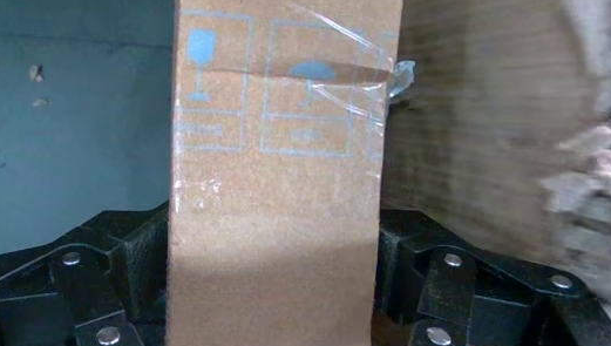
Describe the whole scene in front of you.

A brown cardboard box with pale blue printed symbols and some clear tape stands between the two black jaws of my gripper. To the left is a plain blue-green surface, and to the right is a blurry brown surface with some crumpled whitish material at the edge.

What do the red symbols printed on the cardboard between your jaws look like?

They're pale blue, not red, and resemble glasses and an umbrella.

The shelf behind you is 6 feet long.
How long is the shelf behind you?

The shelf behind me is 6 feet long.

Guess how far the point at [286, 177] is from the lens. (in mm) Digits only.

124

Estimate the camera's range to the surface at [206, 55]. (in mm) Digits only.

116

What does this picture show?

It shows a taped brown cardboard box between the black jaws of a gripper.

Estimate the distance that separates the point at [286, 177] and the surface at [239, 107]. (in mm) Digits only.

20

